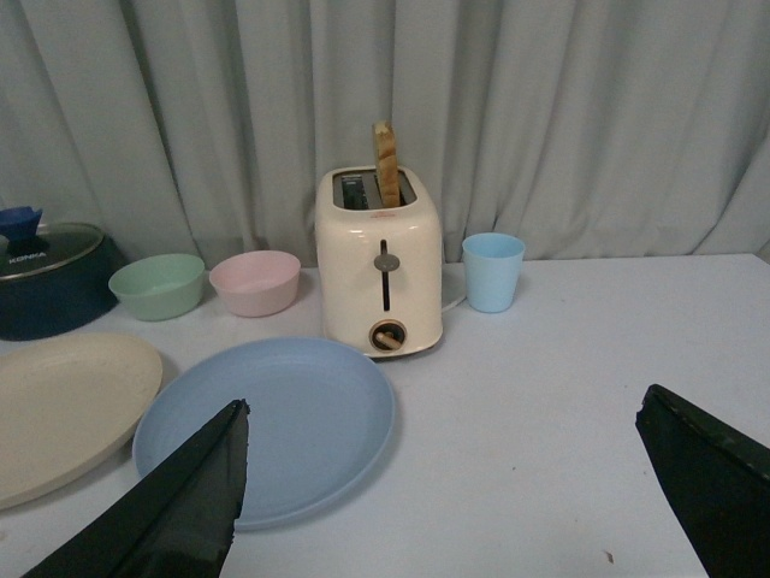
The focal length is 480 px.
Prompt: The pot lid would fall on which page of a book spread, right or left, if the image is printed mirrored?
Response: Right

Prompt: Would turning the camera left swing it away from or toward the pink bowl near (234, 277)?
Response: Toward

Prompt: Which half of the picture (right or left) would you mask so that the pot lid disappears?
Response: Left

